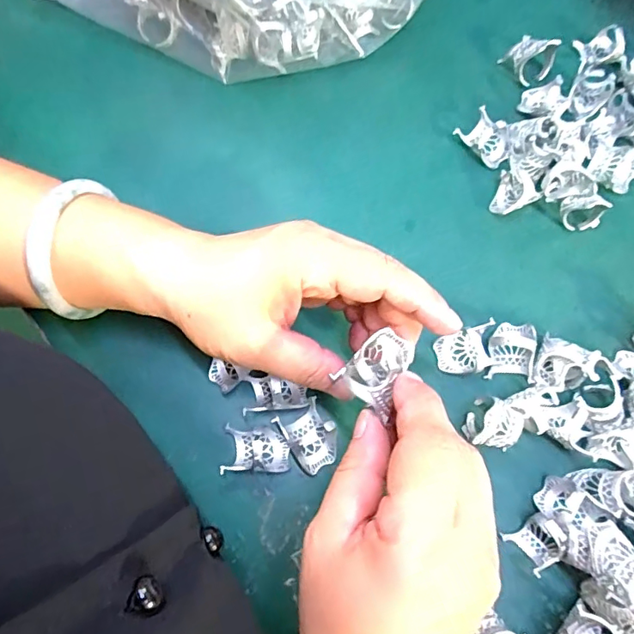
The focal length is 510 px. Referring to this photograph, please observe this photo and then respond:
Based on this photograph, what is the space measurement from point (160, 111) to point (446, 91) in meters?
0.185

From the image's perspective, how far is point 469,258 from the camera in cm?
30.6

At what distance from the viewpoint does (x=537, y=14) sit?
14.12 inches

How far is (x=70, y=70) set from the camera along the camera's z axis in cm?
33.2

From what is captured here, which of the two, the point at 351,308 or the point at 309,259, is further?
the point at 351,308

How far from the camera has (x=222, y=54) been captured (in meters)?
0.325

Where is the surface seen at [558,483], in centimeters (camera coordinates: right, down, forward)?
(12.6, 8.6, 26.5)

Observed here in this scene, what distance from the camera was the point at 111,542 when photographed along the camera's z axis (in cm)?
15.6

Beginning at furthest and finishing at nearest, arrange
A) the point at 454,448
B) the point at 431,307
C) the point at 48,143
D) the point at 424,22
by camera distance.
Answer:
the point at 424,22, the point at 48,143, the point at 431,307, the point at 454,448

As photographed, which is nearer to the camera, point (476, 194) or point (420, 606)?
point (420, 606)

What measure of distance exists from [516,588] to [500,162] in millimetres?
244

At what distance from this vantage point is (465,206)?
315mm

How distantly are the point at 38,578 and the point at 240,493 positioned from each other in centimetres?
13.5

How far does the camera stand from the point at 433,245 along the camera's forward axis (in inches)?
12.06

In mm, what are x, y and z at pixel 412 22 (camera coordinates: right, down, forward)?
(64, -197, 341)

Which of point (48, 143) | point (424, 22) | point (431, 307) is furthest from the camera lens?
point (424, 22)

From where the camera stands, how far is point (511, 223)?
314 millimetres

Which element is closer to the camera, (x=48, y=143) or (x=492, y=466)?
(x=492, y=466)

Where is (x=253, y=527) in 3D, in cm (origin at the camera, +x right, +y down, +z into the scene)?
(-3.2, 10.6, 25.7)

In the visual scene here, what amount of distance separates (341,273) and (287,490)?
123 mm

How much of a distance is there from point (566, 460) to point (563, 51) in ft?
0.896

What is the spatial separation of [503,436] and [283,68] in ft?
0.859

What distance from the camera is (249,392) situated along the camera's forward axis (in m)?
0.276
